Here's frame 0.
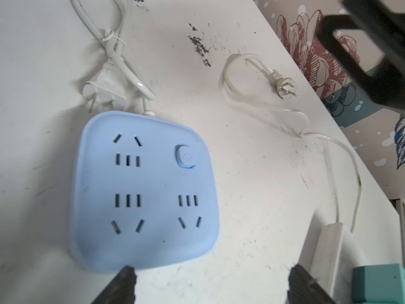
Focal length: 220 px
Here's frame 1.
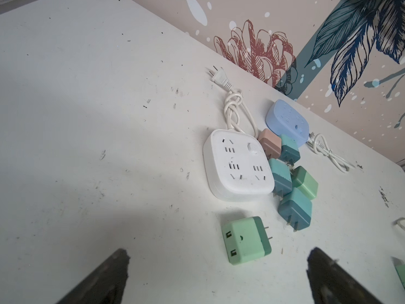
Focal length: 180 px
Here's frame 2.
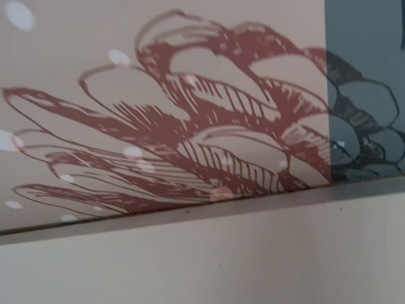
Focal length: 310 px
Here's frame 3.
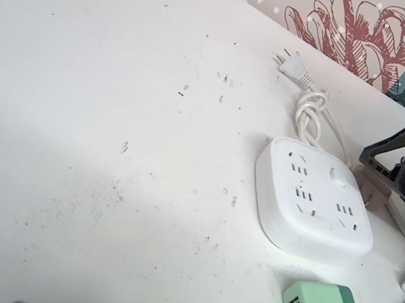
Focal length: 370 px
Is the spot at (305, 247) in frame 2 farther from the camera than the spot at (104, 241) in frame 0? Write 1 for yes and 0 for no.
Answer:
1
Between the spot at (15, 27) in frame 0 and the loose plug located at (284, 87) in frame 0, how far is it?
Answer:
roughly 34.0 cm
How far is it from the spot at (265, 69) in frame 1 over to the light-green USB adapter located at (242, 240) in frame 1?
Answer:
roughly 46.7 cm
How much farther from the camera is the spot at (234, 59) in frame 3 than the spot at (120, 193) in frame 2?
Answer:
19.3 cm
